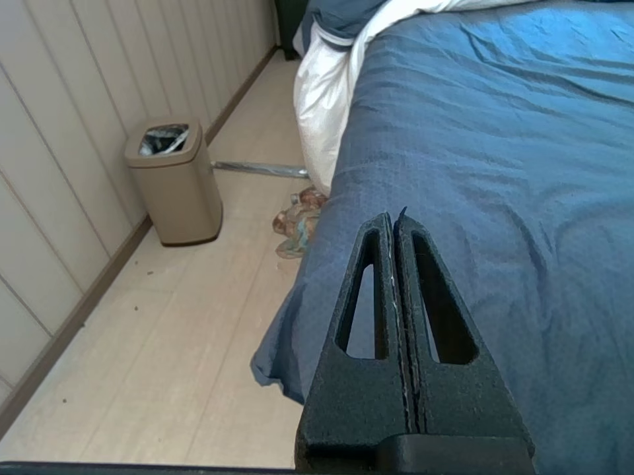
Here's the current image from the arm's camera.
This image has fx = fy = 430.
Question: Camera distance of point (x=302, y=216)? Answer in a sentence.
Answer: The estimated depth of point (x=302, y=216) from the camera is 44.4 in.

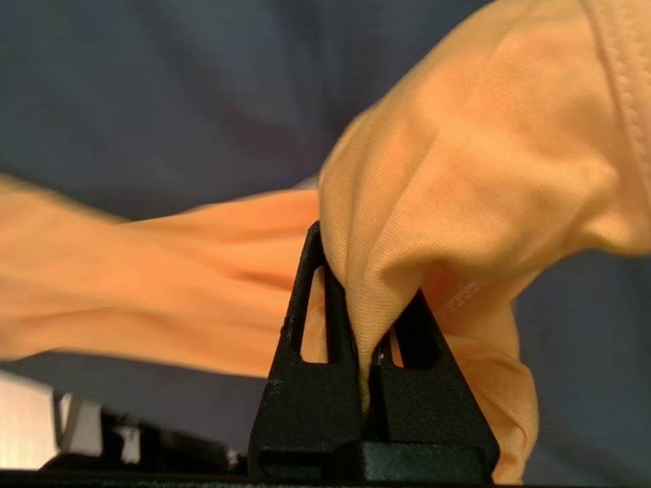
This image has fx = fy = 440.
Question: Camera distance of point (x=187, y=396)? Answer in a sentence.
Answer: The estimated depth of point (x=187, y=396) from the camera is 12.1 in.

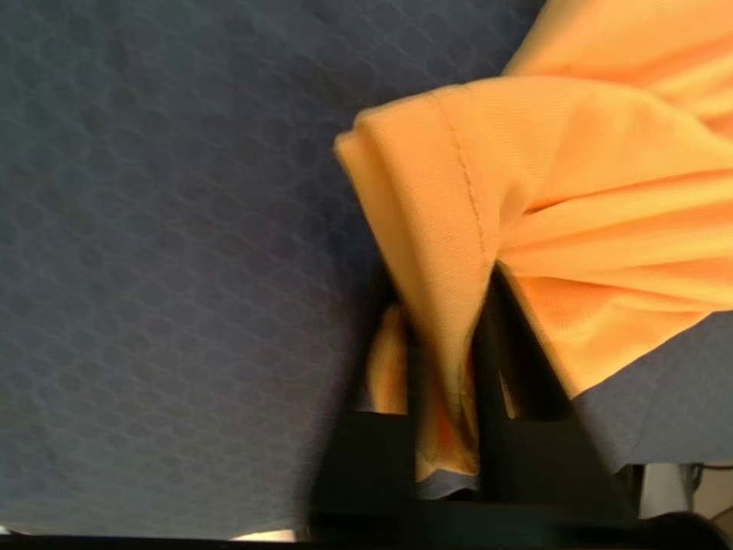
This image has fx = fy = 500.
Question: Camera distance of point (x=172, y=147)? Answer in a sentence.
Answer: The estimated depth of point (x=172, y=147) from the camera is 4.7 in.

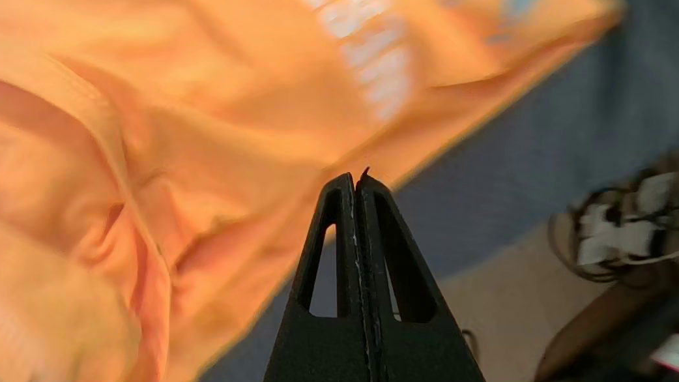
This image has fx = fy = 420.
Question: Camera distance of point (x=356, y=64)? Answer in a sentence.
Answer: The estimated depth of point (x=356, y=64) from the camera is 7.1 in.

